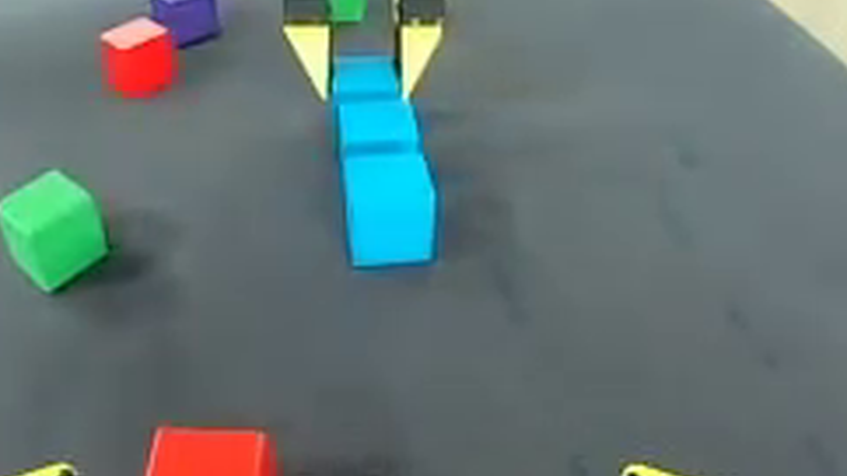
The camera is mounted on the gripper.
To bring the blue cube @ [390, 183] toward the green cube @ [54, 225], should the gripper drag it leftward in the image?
Yes
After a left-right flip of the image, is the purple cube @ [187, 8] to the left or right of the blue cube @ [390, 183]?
Right
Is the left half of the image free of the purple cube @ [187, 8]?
No
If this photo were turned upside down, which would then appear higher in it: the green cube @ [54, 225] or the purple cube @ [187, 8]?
The green cube
